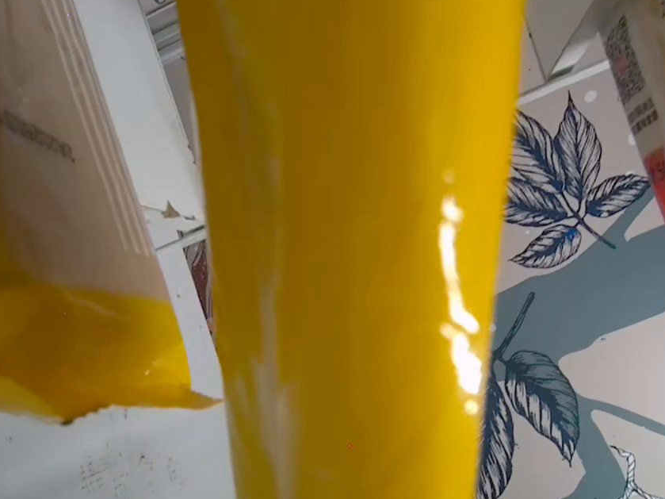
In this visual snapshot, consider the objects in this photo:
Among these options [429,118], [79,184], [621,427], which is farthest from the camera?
[621,427]

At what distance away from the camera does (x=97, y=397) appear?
0.103m

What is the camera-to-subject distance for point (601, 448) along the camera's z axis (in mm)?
570

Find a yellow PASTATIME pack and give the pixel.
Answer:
[356,269]

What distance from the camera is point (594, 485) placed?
569 mm

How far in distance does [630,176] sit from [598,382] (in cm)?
21.5

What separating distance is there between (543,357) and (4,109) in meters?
0.590

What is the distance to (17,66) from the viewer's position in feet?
0.362

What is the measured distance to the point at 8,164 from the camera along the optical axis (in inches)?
3.83

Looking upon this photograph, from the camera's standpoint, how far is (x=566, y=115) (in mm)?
605

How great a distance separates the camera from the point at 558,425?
582 millimetres

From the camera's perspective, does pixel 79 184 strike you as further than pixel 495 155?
Yes

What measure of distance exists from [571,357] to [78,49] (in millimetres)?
576

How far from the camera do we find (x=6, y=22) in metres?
0.112

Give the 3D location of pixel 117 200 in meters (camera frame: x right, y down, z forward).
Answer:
(-0.049, -0.010, 0.128)

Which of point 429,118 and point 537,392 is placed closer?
point 429,118

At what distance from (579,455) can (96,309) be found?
610 millimetres

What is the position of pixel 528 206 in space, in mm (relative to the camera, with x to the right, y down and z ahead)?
(223, -43, 606)
